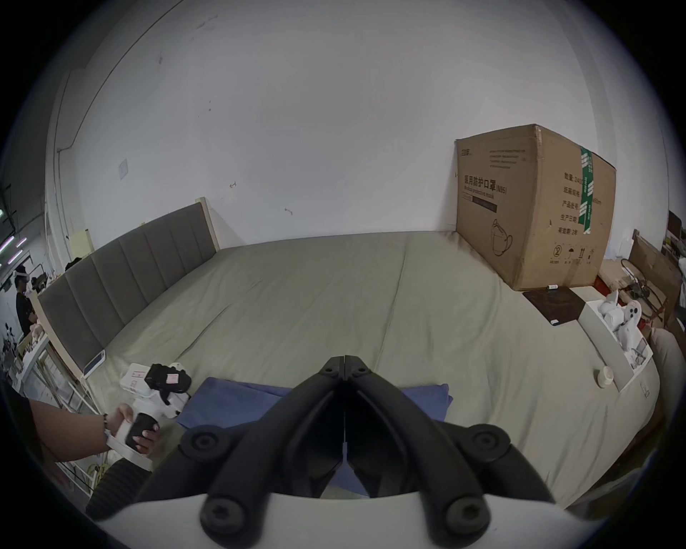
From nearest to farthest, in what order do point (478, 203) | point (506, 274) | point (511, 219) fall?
point (511, 219) < point (506, 274) < point (478, 203)

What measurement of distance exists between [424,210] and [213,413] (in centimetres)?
115.6

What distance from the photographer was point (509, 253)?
20.11 inches

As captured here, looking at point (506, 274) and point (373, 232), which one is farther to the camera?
point (373, 232)

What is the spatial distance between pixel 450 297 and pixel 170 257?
4.148 feet

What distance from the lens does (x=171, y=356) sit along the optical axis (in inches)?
15.52

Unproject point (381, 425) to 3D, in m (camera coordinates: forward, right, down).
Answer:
(0.059, 0.014, 0.054)

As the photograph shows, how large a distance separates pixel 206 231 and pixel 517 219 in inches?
61.60

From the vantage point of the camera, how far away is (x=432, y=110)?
0.72m

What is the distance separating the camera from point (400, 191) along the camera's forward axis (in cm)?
96.2

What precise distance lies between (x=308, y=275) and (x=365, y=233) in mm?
486

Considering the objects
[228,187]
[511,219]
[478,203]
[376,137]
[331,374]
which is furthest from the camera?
[228,187]

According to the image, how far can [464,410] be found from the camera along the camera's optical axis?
0.24 m

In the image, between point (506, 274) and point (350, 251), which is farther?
point (350, 251)

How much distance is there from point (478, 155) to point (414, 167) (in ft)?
1.12

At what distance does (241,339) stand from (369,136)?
1003mm

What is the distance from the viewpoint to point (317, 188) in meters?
1.00

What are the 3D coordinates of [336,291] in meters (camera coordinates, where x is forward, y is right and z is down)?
(0.598, -0.019, 0.049)

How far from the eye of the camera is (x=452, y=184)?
0.90m

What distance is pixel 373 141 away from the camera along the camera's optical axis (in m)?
0.85

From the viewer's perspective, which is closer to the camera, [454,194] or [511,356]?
[511,356]

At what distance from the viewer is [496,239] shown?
58.6cm

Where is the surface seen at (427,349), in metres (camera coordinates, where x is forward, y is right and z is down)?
(0.367, 0.171, 0.150)
